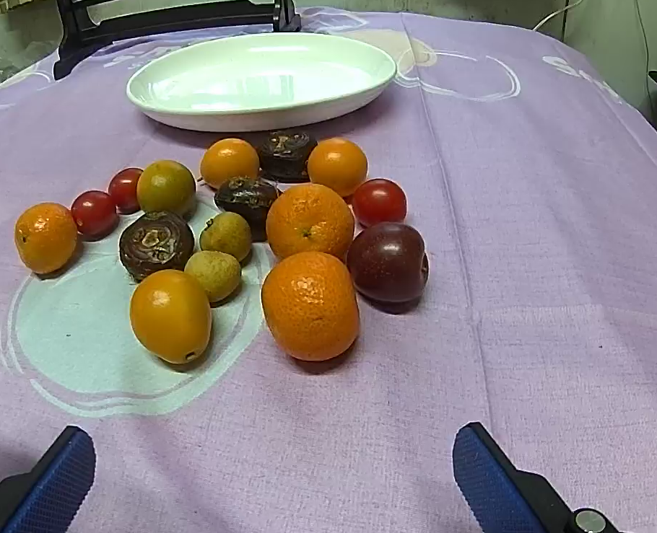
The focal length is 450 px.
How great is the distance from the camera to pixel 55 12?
1.047m

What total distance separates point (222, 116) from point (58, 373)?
21.0cm

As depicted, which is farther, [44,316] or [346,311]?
[44,316]

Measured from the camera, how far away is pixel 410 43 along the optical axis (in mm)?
500

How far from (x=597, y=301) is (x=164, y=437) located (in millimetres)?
224

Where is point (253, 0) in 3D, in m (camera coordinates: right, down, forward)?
(-0.185, -0.752, 1.075)

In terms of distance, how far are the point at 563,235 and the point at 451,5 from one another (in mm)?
1049

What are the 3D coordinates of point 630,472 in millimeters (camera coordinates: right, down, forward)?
(132, 82, 141)

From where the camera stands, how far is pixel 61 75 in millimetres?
543

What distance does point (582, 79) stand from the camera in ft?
1.512

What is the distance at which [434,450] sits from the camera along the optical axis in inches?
6.22

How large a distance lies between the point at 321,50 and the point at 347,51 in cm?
3.3

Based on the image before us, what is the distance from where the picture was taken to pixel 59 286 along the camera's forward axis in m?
0.222

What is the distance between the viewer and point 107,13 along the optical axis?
1091 mm

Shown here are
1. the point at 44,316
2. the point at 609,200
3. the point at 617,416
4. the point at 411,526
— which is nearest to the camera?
the point at 411,526

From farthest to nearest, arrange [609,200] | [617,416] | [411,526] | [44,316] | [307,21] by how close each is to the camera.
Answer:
[307,21]
[609,200]
[44,316]
[617,416]
[411,526]

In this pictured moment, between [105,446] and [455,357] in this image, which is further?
[455,357]

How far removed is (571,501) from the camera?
0.449 feet

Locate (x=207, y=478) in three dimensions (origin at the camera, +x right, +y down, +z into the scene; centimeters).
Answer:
(-4.4, 7.9, 14.9)

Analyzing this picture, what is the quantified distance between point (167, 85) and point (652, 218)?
0.461 metres

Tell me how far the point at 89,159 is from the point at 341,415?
30.0 cm

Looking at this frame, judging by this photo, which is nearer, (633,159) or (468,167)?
(468,167)

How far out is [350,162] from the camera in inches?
10.37
